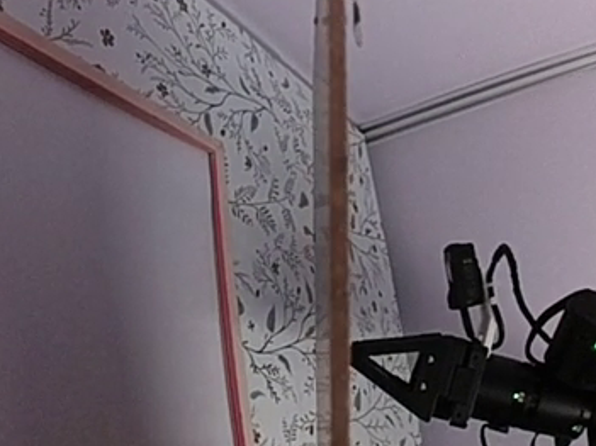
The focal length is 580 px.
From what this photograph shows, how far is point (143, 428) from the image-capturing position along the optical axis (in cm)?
37.1

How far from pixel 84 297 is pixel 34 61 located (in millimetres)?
167

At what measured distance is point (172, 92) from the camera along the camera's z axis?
51.5 cm

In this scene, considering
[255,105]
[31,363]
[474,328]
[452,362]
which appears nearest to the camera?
[31,363]

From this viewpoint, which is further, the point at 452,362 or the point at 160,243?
the point at 160,243

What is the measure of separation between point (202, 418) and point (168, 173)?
0.201 meters

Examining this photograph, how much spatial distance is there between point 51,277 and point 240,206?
0.255 m

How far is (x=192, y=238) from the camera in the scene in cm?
48.4

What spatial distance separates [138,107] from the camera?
454 mm

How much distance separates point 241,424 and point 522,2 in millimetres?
670

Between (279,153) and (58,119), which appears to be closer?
(58,119)

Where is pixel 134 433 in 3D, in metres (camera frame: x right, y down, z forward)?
(-0.111, 0.141, 0.363)

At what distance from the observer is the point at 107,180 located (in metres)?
0.410

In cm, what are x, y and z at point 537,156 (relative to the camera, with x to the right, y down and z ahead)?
(39.7, -10.9, 90.1)

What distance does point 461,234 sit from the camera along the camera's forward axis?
0.936m

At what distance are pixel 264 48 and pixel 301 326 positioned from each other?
0.359 metres

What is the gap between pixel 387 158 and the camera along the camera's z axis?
1026 millimetres

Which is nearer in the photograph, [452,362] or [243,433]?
[452,362]

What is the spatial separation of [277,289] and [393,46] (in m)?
0.427

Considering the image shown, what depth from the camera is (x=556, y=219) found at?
866 millimetres

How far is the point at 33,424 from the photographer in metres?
0.295

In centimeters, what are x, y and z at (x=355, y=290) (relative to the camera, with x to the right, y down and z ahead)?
(7.7, 9.2, 77.4)

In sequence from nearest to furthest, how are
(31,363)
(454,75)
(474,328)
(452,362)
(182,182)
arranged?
1. (31,363)
2. (452,362)
3. (474,328)
4. (182,182)
5. (454,75)
